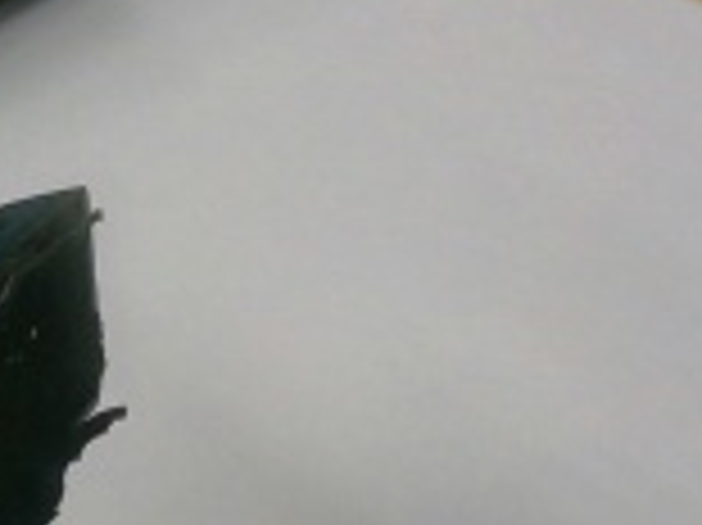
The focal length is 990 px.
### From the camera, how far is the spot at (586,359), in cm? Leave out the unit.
27.6

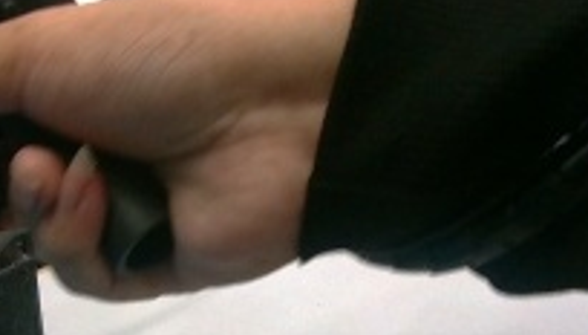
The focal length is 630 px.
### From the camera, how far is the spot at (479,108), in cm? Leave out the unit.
14.3

